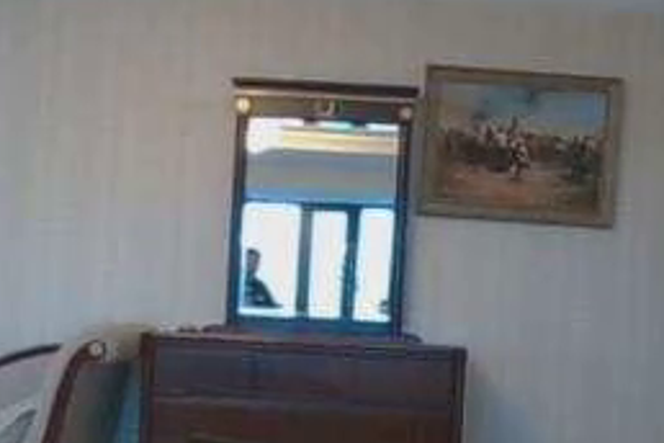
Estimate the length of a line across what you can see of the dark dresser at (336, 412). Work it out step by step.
Actual size ≈ 112.7 cm
Endpoints: (142, 412), (461, 412)
Size in the image = 461 - 142 = 319 px
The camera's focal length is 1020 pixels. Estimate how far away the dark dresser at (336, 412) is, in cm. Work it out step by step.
Depth = focal length × actual size / size in the image = 1020 × 112.7 / 319 = 360.4 cm
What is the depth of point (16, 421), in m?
3.366
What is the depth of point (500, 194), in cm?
408.6
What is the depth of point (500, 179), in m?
4.086
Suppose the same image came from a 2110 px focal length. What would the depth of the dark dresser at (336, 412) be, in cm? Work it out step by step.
Depth = focal length × actual size / size in the image = 2110 × 112.7 / 319 = 745.4 cm
